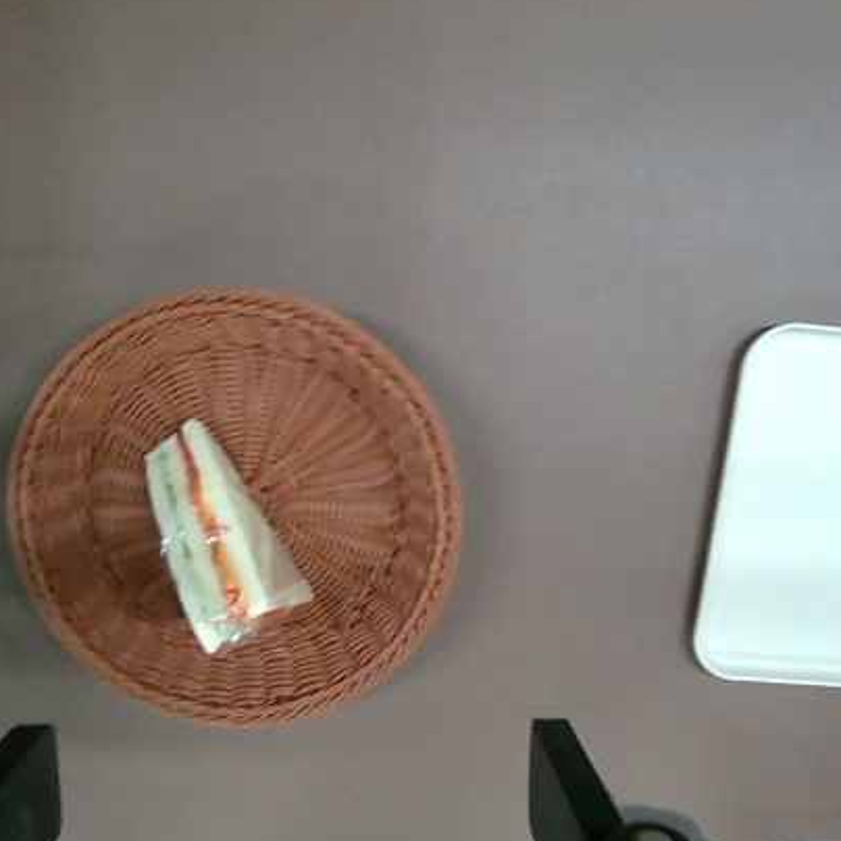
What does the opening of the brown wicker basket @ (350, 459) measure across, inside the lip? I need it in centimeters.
around 27.2 cm
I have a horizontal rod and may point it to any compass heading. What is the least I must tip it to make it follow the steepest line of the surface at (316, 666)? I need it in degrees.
around 55 deg
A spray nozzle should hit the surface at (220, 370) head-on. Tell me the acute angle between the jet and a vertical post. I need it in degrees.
around 4 deg
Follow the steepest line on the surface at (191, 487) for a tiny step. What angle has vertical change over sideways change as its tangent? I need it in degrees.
around 45 deg
